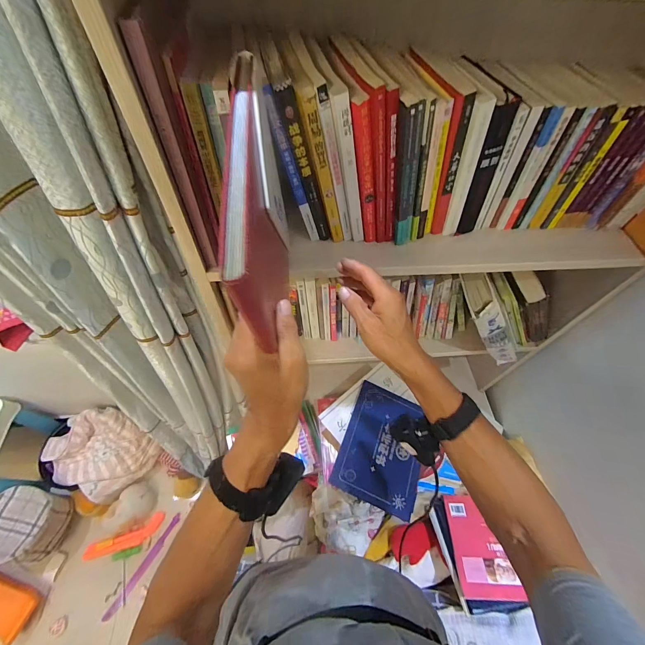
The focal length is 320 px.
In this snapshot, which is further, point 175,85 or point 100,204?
point 100,204

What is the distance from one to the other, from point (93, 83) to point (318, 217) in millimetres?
303

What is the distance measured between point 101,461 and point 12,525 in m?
0.360

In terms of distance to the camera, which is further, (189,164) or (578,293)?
(578,293)

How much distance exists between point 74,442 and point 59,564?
1.749ft

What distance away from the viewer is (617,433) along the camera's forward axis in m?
0.700

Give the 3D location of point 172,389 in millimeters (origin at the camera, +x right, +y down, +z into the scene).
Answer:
(-405, 182, 856)

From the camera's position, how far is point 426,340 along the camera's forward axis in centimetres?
85.7

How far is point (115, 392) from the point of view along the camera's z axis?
909 millimetres

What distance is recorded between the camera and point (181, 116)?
35.4 cm

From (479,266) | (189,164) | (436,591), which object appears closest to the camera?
(189,164)

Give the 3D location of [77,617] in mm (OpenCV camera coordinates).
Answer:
(-1095, 1318, 1415)

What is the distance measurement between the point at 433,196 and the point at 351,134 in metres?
0.180

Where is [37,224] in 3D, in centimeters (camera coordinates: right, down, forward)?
(-43.7, -15.0, 48.5)

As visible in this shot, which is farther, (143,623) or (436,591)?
(436,591)

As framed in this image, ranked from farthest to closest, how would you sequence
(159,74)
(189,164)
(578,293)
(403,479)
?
(403,479), (578,293), (189,164), (159,74)

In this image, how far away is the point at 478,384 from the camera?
1.154 meters

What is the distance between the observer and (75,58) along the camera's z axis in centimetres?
28.7

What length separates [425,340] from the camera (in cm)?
85.8

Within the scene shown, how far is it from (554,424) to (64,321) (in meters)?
1.206

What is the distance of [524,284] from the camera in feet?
2.173

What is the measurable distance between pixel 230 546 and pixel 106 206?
42.2 centimetres

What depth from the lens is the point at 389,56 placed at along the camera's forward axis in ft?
1.416
